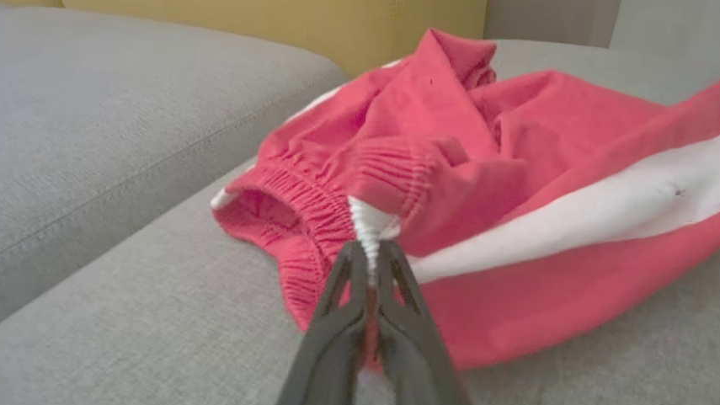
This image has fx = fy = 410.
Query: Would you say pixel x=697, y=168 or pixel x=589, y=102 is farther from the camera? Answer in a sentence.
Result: When pixel x=697, y=168 and pixel x=589, y=102 are compared by camera distance, the farther is pixel x=589, y=102.
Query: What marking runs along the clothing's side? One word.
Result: Stripe
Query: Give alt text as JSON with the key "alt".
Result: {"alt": "A robot gripper holding part of a crumpled garment on a sofa"}
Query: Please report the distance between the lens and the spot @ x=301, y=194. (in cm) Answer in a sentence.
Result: The spot @ x=301, y=194 sits 17.5 centimeters from the camera.
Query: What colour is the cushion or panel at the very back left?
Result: mustard yellow
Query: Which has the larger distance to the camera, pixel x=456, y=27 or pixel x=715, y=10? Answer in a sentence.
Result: When pixel x=456, y=27 and pixel x=715, y=10 are compared by camera distance, the farther is pixel x=715, y=10.
